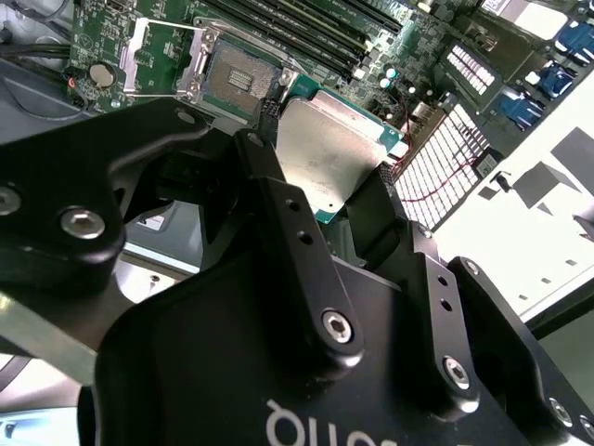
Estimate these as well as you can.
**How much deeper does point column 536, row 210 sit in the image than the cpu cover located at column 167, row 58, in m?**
0.094 m

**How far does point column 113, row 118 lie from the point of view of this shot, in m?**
0.090 m

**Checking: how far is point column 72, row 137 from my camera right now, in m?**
0.079 m

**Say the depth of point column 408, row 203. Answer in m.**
0.296 m

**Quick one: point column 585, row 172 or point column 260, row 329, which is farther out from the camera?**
Point column 585, row 172

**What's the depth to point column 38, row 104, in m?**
0.322 m

